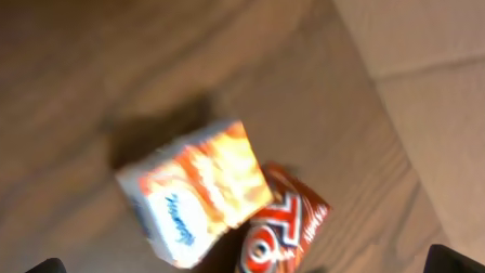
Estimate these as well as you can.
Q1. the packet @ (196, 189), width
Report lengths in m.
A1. 0.072 m

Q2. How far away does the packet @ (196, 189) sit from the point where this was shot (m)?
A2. 0.183 m

